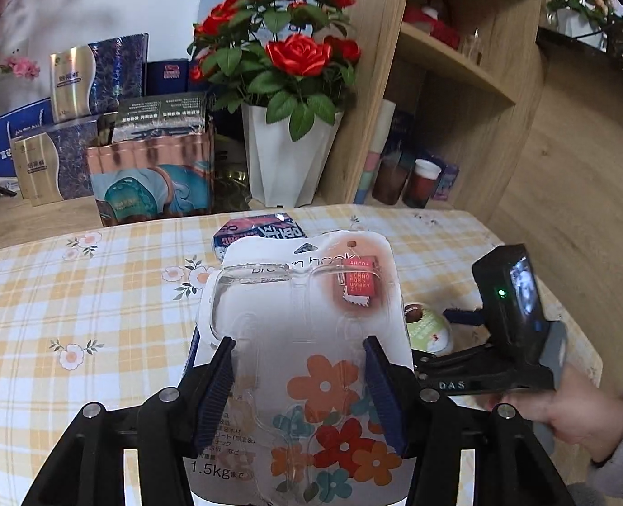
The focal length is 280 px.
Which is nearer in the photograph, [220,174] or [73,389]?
[73,389]

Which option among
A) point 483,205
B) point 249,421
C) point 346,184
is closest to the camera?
point 249,421

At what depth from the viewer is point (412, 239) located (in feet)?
1.543

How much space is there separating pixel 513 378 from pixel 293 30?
557 millimetres

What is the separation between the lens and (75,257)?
0.275 m

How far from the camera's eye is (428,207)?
26.62 inches

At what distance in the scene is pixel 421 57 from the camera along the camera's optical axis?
47.6cm

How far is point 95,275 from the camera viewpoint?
0.263 m

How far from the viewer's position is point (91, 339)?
200 mm

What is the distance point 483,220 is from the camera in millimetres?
715

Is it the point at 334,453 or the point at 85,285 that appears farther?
the point at 85,285

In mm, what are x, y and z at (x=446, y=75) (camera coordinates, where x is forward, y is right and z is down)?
(596, 380, -501)

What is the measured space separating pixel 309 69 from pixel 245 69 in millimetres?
96

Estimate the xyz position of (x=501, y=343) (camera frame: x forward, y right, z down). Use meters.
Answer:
(0.171, 0.149, 0.067)

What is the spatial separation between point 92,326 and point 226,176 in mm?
428

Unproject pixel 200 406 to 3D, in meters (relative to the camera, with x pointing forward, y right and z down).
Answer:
(0.072, -0.034, 0.047)

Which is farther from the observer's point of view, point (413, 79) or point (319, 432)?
point (413, 79)

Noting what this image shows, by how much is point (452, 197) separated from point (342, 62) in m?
0.529

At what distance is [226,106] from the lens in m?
0.374

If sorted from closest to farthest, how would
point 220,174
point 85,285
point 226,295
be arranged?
1. point 226,295
2. point 85,285
3. point 220,174

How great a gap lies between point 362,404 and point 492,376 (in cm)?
11.8

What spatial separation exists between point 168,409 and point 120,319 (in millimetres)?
227

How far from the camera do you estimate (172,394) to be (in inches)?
2.77
